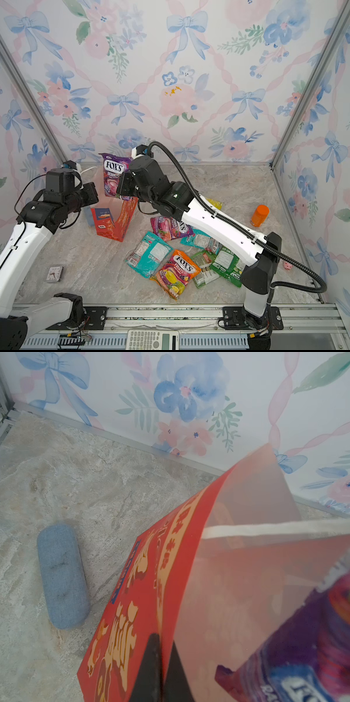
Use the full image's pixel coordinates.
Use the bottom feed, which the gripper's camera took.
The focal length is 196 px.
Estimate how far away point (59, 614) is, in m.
0.290
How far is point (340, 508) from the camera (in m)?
0.669
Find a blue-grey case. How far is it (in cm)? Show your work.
Pixel: (62, 576)
Edge pixels: (52, 525), (72, 628)
Span in the image = √((72 − 52)² + (628 − 525)²) = 105 px
Physical span ≈ 15.9 cm
Distance from the camera = focal length × physical span / span in the image = 196 × 15.9 / 105 = 29.7 cm
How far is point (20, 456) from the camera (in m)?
0.397
